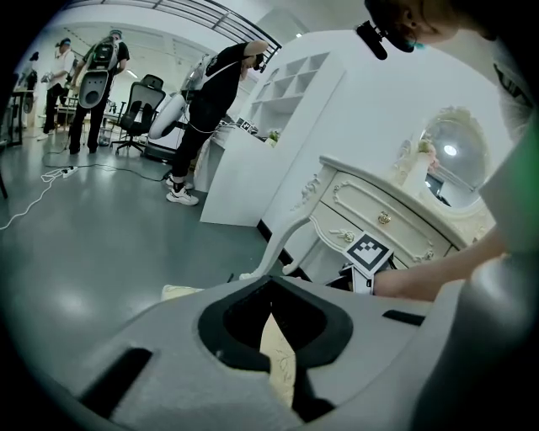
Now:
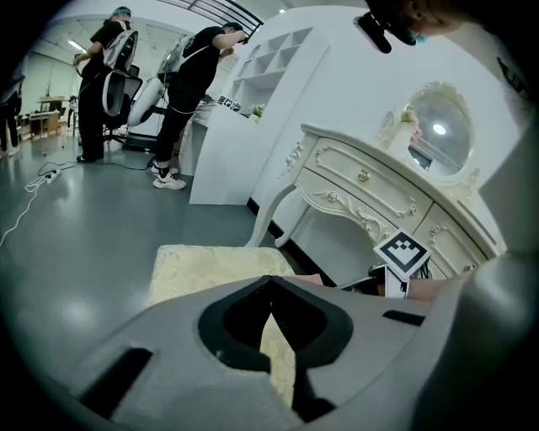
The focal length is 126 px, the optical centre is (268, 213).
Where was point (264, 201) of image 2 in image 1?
[277, 230]
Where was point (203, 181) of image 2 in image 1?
[216, 200]
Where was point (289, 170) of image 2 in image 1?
[304, 202]
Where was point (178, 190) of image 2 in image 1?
[190, 206]
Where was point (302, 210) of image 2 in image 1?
[314, 239]
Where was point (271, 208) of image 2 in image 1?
[284, 238]
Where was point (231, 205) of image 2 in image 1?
[241, 226]
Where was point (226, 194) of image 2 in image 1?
[238, 215]
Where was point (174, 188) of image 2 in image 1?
[187, 204]
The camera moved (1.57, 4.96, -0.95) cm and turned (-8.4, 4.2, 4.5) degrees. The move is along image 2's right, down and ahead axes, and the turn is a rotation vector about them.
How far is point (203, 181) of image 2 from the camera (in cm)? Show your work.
Match in image 1: (216, 200)
Lens distortion: too large to triangulate
Depth by eye ≈ 89.2 cm
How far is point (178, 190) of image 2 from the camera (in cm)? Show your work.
Match in image 1: (190, 206)
Lens distortion: too large to triangulate
Depth by eye ≈ 99.3 cm
